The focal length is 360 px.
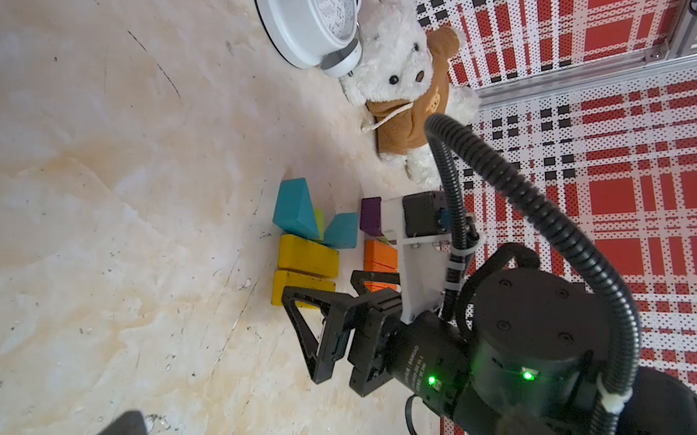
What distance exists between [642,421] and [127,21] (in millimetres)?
380

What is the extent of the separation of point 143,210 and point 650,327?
846 millimetres

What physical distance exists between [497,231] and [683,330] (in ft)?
1.121

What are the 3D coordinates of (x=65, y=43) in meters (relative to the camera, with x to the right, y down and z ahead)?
(-0.156, -0.090, 0.192)

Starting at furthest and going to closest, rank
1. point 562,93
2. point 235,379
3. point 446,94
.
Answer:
point 562,93 → point 446,94 → point 235,379

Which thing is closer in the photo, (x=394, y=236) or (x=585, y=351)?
(x=585, y=351)

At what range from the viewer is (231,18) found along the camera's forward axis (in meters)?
0.308

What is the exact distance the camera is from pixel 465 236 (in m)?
0.265

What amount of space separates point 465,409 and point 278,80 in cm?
30.8

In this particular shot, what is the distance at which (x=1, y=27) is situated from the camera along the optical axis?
0.548 feet

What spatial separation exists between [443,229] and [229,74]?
0.685 feet

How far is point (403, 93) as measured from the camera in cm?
48.4

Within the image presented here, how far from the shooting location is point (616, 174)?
0.781m

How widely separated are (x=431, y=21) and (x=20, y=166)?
2.436ft

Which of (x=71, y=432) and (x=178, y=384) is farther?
(x=178, y=384)

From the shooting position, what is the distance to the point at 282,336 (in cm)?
33.9

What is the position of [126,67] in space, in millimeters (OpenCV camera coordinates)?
(-140, -88, 222)

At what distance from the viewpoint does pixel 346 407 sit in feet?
1.432

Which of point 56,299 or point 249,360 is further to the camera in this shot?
point 249,360

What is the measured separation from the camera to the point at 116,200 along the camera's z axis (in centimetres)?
21.0

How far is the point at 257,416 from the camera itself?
0.994ft

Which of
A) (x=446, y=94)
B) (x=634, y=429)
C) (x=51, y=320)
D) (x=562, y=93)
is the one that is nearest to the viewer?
(x=51, y=320)

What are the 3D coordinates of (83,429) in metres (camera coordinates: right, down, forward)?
(-0.144, 0.108, 0.185)
